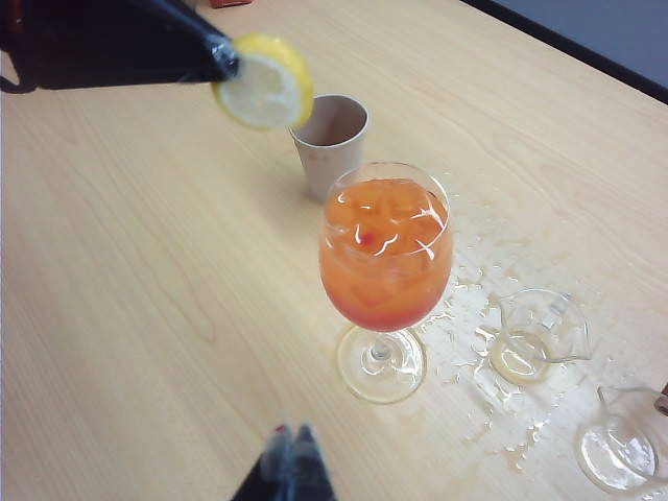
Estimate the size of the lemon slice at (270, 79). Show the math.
True size ≈ 3.9 cm
Opposite edges: (248, 126), (287, 44)
Size in pixels = √((287 − 248)² + (126 − 44)²) = 91 px
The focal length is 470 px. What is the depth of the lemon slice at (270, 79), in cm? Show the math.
Depth = focal length × true size ÷ size in pixels = 470 × 3.9 ÷ 91 = 20.1 cm
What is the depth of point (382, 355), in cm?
40.1
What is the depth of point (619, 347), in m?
0.40
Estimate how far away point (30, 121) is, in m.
0.61
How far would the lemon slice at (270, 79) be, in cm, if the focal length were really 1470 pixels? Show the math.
Depth = focal length × true size ÷ size in pixels = 1470 × 3.9 ÷ 91 = 63.0 cm
